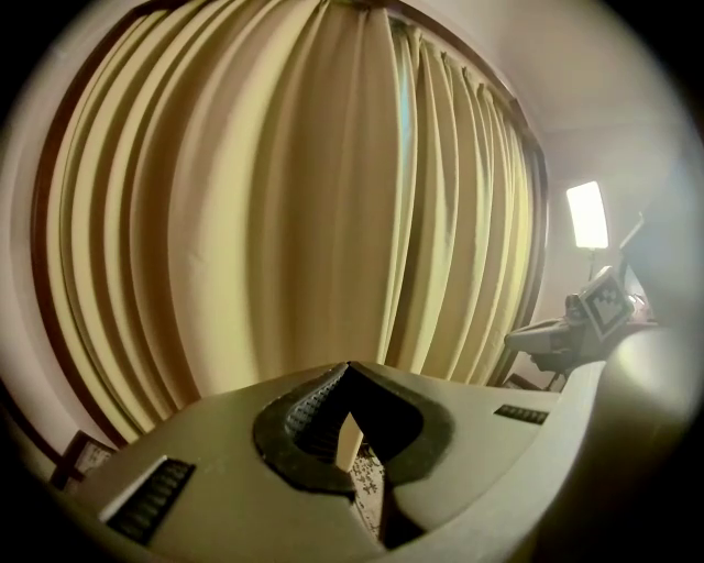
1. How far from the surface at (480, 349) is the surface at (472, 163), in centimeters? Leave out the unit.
99.7
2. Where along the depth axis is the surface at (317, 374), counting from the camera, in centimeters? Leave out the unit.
9.1
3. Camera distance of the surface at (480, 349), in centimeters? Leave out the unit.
81.1
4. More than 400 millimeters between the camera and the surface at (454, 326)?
yes
